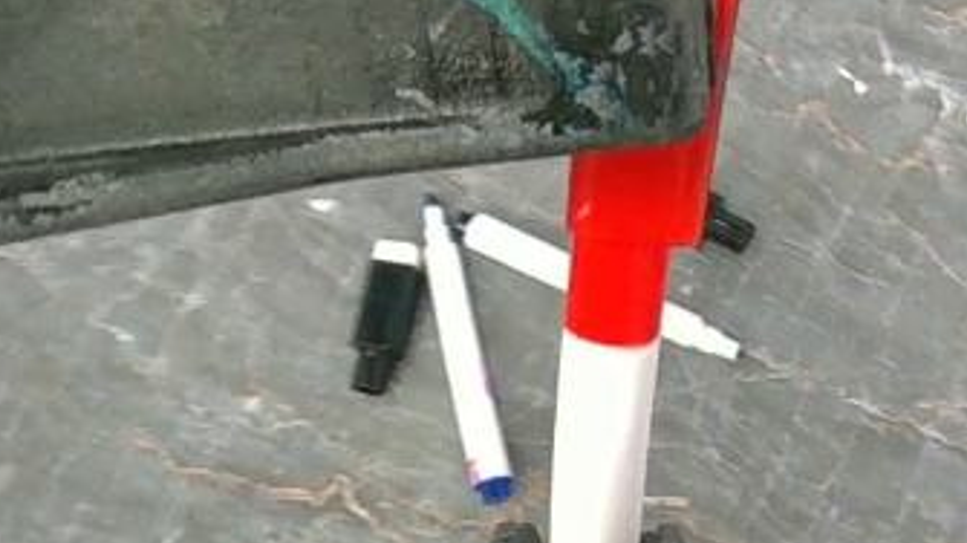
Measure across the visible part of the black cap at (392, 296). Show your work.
Actual size ≈ 4.1 cm
Edge pixels: (371, 395), (404, 243)
Apparent size = sqrt((404 - 371)^2 + (395 - 243)^2) = 156 px
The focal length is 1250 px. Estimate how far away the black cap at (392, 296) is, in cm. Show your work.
Distance = focal length * actual size / apparent size = 1250 * 4.1 / 156 = 32.9 cm
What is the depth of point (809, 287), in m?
0.325
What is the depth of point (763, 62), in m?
0.343
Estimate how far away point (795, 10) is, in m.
0.347
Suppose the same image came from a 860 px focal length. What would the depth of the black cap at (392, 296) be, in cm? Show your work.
Distance = focal length * actual size / apparent size = 860 * 4.1 / 156 = 22.6 cm
